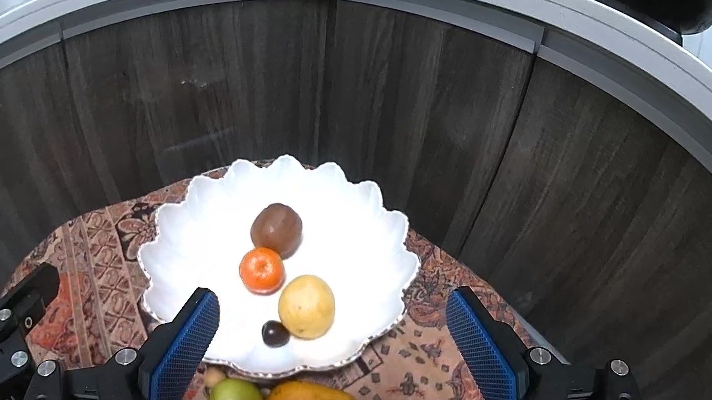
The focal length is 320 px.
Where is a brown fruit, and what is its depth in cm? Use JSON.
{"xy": [277, 227], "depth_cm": 34.4}
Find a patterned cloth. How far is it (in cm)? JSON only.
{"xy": [411, 379], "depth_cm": 25.7}
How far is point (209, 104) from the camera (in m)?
0.490
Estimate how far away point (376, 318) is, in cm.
27.8
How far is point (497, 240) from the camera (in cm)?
37.1
